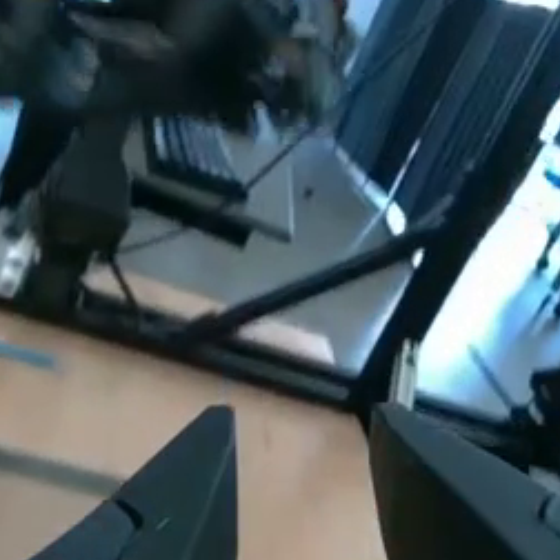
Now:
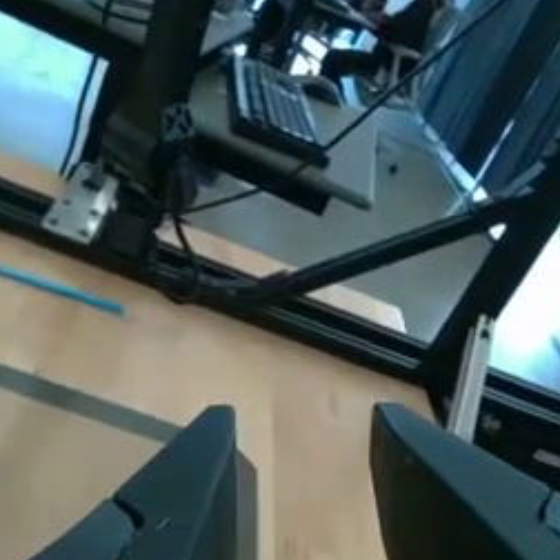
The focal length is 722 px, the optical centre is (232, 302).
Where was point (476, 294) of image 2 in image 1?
[400, 320]
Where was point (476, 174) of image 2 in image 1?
[388, 192]
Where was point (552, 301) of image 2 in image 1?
[466, 313]
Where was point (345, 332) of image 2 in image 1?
[277, 367]
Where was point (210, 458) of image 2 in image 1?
on the gripper
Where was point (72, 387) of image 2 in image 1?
[6, 447]
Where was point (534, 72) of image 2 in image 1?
[434, 95]
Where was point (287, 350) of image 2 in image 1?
[221, 388]
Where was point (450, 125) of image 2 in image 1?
[359, 148]
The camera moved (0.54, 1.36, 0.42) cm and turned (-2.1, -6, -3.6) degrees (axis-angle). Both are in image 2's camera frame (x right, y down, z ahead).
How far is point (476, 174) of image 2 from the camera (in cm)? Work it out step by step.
In image 1: (388, 192)
Lens distortion: small
With the camera's turn undone = (388, 192) rotated by (2.1, 6, 3.6) degrees = (478, 174)
Disparity in x = 478 - 476 = 2 px, too small to triangulate
Depth ≈ 493.2 cm
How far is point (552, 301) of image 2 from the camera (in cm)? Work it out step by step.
In image 1: (466, 313)
Lens distortion: small
With the camera's turn undone = (466, 313) rotated by (2.1, 6, 3.6) degrees = (552, 304)
Disparity in y = 304 - 301 = 3 px, too small to triangulate
Depth ≈ 385.1 cm
